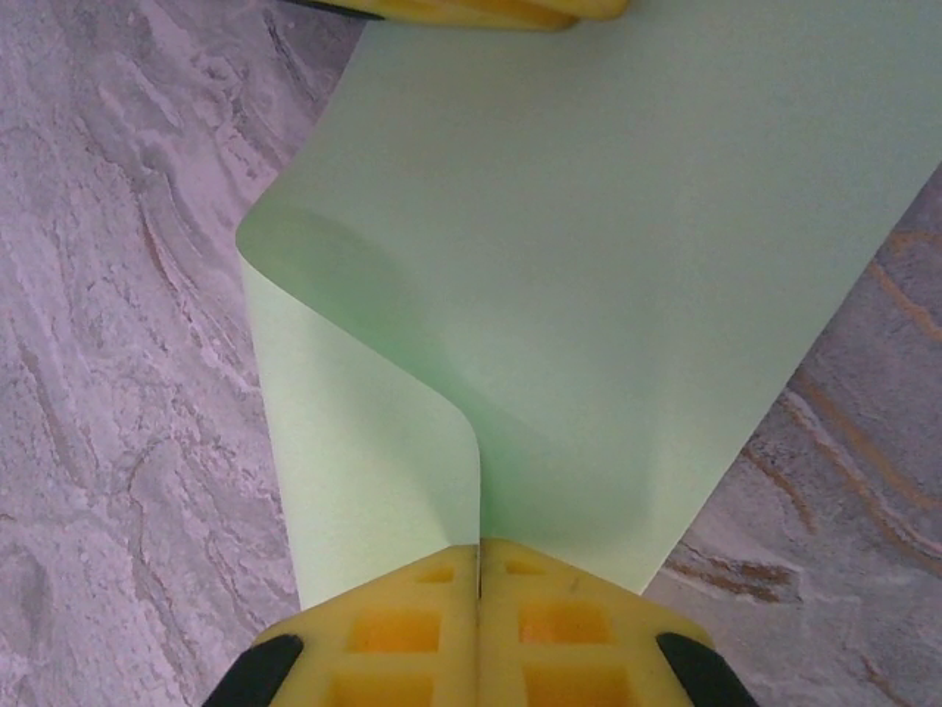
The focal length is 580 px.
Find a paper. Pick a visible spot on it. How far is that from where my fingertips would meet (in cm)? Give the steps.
Where the fingertips would meet: pixel (479, 572), depth ≈ 9.3 cm
Paper: pixel (593, 234), depth ≈ 9.3 cm
Ahead = object depth − fingertip depth = 9.3 − 9.3 = 0.0 cm
Right of the fingertips ≈ 1.8 cm
Down from the fingertips ≈ -5.5 cm
Straight-line distance = √(ahead² + right² + down²) = √(0.0² + 1.8² + (-5.5)²) = 5.8 cm
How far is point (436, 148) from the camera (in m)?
0.105
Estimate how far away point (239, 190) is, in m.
0.127
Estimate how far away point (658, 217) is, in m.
0.089
